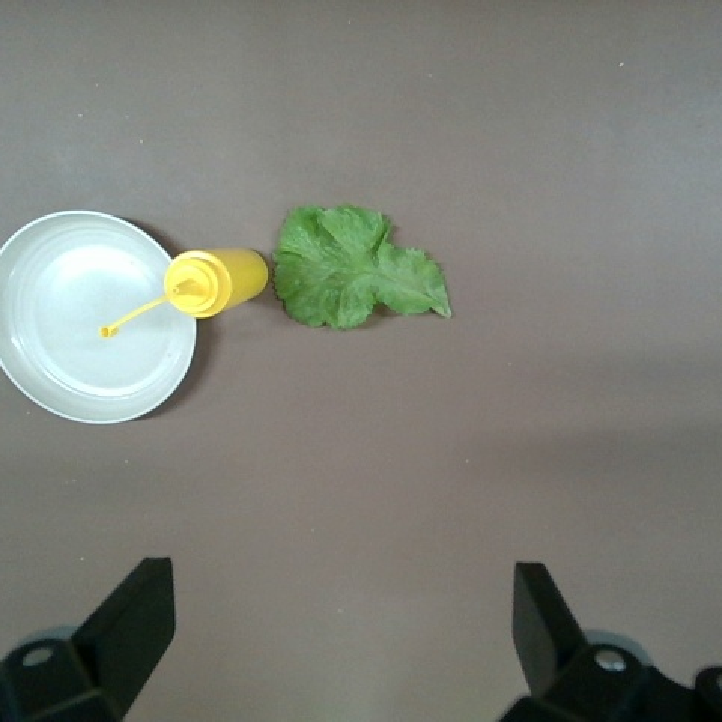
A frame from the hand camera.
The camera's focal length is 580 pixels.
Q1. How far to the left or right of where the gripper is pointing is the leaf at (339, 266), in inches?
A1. 1.2 in to the left.

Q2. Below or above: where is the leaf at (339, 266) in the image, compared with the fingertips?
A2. Above.

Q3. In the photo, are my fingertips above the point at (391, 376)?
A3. No.

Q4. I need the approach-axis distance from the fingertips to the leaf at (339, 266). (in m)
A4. 0.385 m.

